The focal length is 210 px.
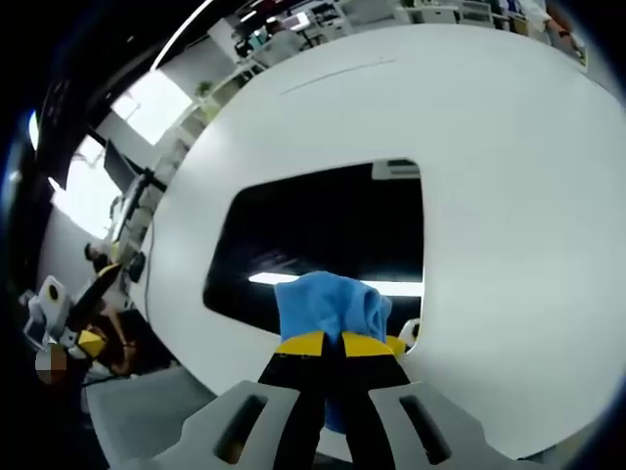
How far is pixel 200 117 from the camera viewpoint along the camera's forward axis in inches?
132.42

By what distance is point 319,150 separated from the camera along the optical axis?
0.23 m

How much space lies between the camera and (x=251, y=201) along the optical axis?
9.40 inches

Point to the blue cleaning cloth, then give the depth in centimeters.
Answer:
[331,305], 11.3 centimeters

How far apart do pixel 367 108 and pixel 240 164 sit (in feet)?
0.73

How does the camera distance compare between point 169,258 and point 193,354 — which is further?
point 169,258

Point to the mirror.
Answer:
[323,235]

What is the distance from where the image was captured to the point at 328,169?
0.663 feet

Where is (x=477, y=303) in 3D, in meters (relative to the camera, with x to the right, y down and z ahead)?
(0.098, 0.040, 0.101)

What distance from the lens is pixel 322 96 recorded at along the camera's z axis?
12.12 inches

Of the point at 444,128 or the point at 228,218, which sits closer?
the point at 444,128

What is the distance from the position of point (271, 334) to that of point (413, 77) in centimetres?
39.0

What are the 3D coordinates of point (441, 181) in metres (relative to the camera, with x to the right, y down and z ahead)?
(0.097, -0.048, 0.147)

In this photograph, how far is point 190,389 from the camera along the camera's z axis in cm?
16.8

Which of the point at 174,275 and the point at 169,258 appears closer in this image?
the point at 174,275

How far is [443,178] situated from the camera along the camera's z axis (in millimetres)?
147

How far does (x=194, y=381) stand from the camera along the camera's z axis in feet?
0.57

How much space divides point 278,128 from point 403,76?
233 millimetres

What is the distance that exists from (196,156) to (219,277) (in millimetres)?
528
